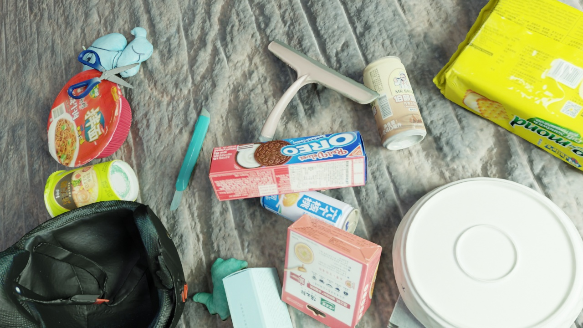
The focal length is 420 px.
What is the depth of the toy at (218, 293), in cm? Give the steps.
Edges: (231, 257), (211, 314)
True size: about 9.1 cm
Size in pixels = sqrt((231 - 211)^2 + (314 - 257)^2) = 60 px
Distance = focal length * true size / size in pixels = 420 * 9.1 / 60 = 63.7 cm
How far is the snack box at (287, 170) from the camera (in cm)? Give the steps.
Edges: (209, 174), (366, 157)
True size: about 21.6 cm
Size in pixels = sqrt((366 - 209)^2 + (174 - 157)^2) = 158 px
Distance = focal length * true size / size in pixels = 420 * 21.6 / 158 = 57.4 cm
